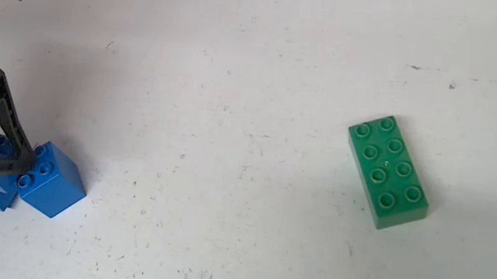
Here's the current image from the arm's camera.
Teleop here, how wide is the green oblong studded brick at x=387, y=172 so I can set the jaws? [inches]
1.3
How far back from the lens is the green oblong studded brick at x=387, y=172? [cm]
29.1
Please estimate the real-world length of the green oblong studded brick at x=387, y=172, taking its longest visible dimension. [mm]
65
